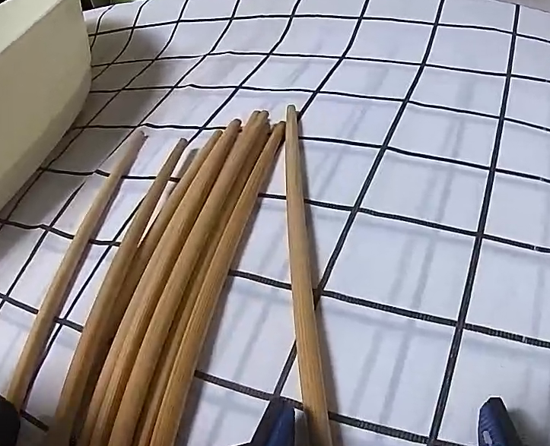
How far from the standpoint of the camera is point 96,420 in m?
0.137

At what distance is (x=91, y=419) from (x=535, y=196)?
18.3 centimetres

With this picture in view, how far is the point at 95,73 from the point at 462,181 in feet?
0.953

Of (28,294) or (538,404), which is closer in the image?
(538,404)

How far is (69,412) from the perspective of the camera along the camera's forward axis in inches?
5.51

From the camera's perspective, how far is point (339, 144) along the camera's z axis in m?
0.207

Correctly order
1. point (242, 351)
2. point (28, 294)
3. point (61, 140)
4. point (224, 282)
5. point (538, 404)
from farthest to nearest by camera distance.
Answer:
point (61, 140) > point (28, 294) > point (224, 282) > point (242, 351) > point (538, 404)

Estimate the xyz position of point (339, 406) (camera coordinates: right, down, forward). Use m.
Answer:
(0.017, 0.052, 0.126)

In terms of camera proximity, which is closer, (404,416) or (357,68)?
(404,416)

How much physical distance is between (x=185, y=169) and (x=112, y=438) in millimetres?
124

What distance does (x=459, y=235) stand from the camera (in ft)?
0.521

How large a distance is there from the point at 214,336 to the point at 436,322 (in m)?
0.072

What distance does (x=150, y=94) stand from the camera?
283 mm

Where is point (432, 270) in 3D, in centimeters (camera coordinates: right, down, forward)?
(5.3, 1.6, 15.1)

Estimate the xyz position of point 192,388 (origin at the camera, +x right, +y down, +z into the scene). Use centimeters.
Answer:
(-2.8, 5.1, 14.1)

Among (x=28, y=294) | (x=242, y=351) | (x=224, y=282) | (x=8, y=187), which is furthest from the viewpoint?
(x=8, y=187)

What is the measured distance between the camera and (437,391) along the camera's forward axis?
122 millimetres

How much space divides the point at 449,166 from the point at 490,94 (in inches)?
2.50

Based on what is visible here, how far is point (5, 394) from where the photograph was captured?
0.509 feet

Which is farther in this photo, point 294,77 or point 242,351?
point 294,77

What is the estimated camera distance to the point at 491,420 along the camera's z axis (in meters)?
0.097

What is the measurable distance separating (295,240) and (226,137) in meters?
0.075

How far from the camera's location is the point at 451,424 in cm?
11.4
